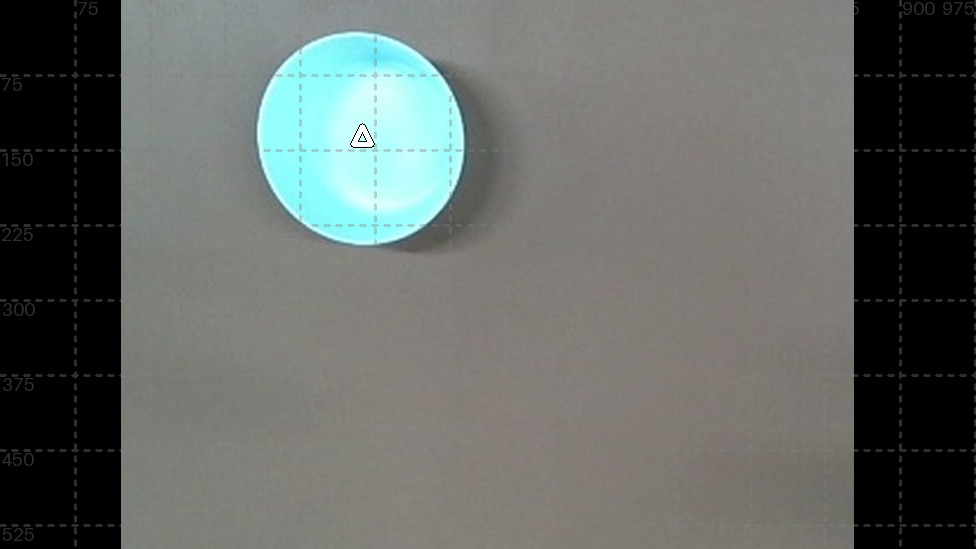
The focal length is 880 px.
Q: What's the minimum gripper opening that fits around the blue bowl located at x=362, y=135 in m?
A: 0.118 m
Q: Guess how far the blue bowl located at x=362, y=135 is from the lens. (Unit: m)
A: 0.534 m
